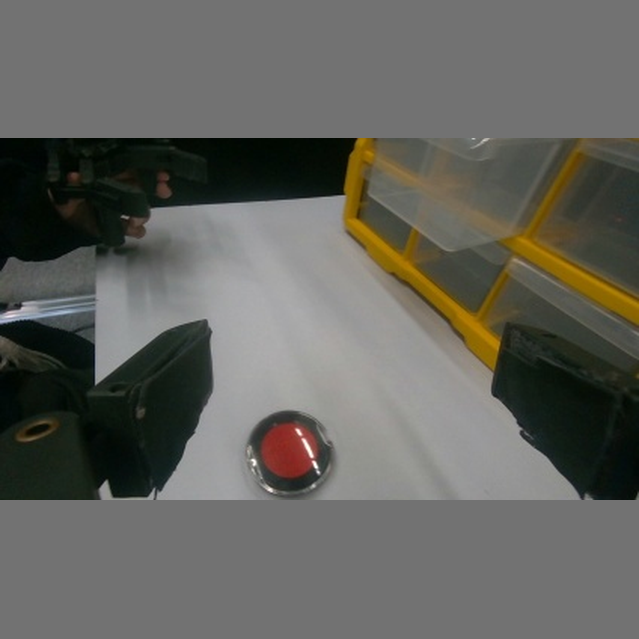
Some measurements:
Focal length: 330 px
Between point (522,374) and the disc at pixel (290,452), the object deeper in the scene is the disc at pixel (290,452).
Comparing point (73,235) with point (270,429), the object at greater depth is point (73,235).
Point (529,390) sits 7.6 cm from the camera.
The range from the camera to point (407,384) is 29.8 cm.
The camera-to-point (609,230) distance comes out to 22.6 cm.
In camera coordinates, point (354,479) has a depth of 22.9 cm.
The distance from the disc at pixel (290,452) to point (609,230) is 27.1 cm.
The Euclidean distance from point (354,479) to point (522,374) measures 18.3 cm.
